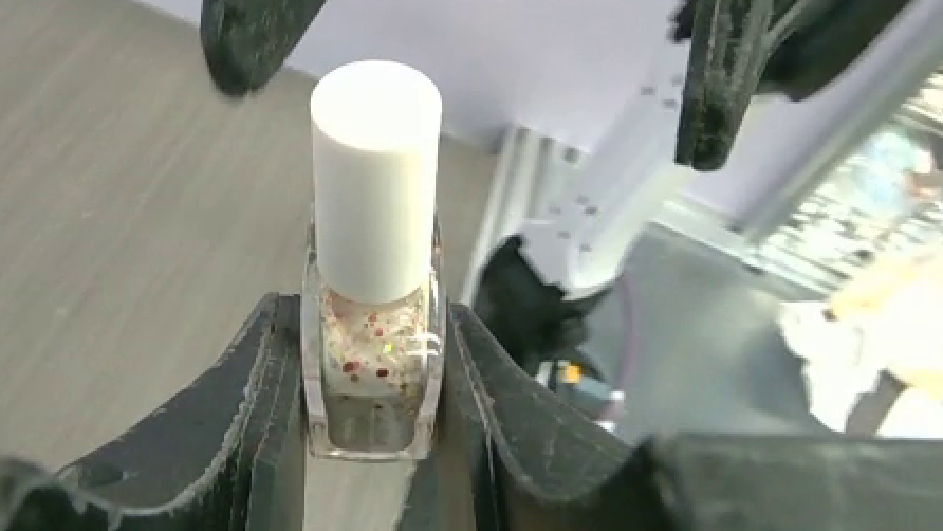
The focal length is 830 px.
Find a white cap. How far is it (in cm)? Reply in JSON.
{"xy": [375, 108], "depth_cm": 9.7}
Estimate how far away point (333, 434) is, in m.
0.129
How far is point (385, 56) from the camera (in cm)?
89.8
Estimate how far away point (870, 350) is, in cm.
77.4
